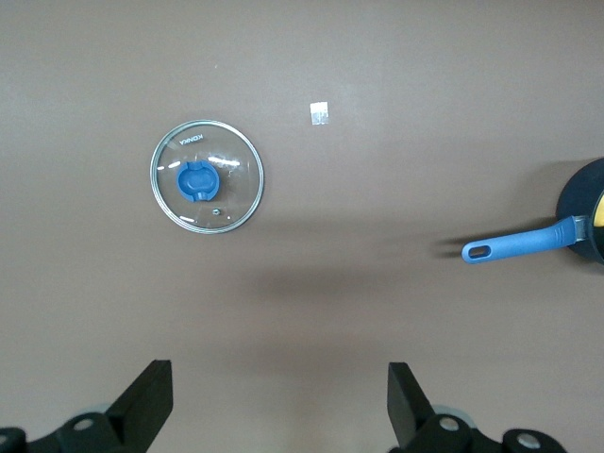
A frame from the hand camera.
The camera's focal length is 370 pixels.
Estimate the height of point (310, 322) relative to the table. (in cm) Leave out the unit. 0.0
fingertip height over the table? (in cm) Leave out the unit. 40.5
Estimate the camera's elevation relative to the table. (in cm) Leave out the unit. 55.2
